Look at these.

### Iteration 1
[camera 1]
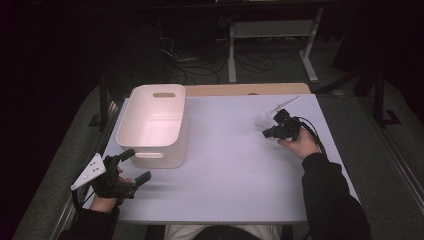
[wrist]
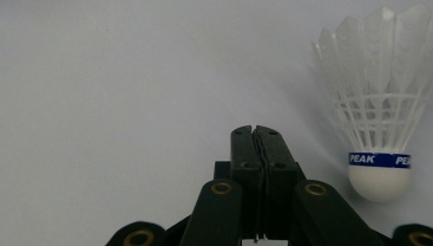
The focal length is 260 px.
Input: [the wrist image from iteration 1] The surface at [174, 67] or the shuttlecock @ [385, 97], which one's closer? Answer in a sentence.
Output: The shuttlecock @ [385, 97] sits closer.

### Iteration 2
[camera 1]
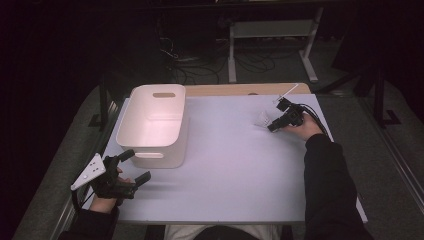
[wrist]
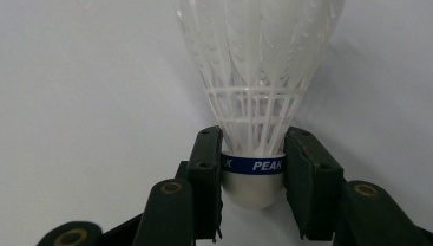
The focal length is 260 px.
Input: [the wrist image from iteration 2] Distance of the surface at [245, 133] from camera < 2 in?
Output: no
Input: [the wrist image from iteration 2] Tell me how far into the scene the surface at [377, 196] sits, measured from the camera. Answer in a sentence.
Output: It's roughly 2.5 in from the lens.
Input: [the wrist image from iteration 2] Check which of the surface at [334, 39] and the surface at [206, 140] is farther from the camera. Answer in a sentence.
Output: The surface at [334, 39] sits farther back.
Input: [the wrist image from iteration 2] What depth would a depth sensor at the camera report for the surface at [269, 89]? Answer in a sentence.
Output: I'd say 3.0 in.
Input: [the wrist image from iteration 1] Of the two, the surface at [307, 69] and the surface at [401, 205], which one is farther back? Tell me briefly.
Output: The surface at [307, 69], by depth.
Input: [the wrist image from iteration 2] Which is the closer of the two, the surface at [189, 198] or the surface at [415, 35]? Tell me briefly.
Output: The surface at [189, 198], by the look of it.
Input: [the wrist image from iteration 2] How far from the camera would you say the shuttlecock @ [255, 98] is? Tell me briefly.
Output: 3.1 in.
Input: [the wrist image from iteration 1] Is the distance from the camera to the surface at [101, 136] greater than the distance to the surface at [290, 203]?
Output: yes
